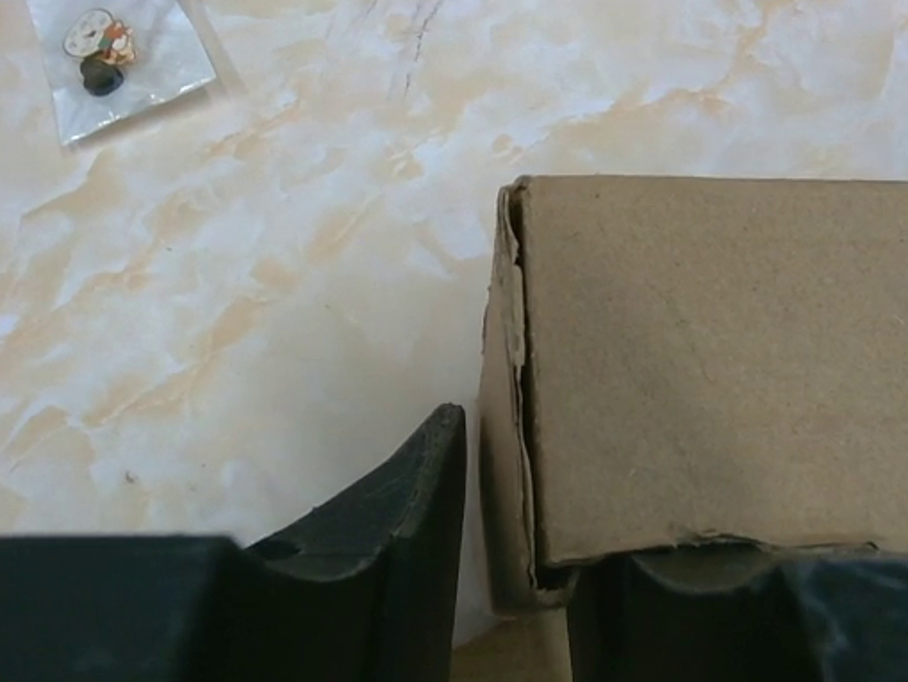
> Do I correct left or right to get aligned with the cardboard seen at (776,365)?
right
